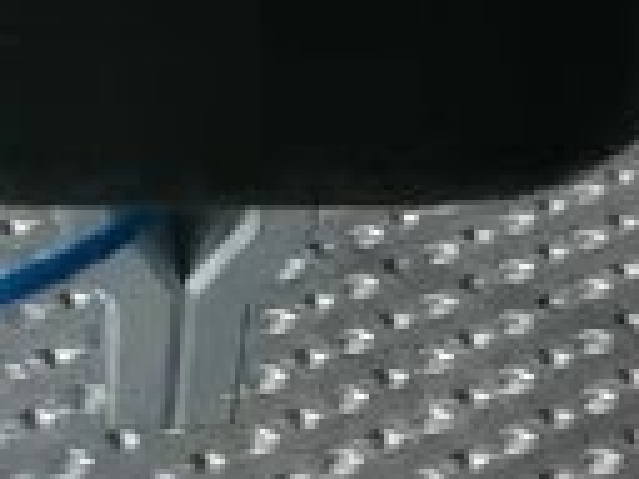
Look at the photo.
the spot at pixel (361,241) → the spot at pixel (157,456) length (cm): 10
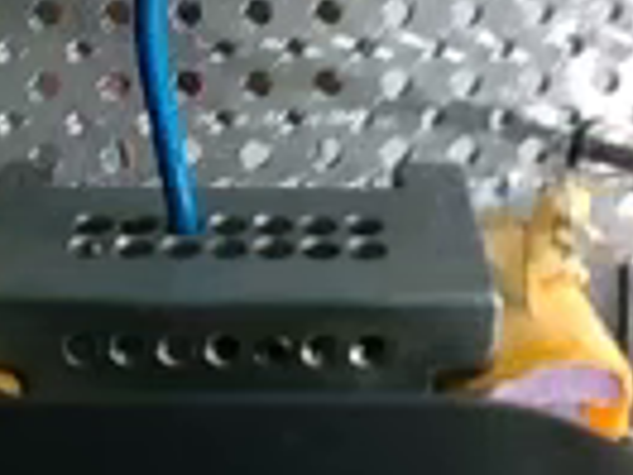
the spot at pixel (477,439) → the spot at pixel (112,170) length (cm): 33
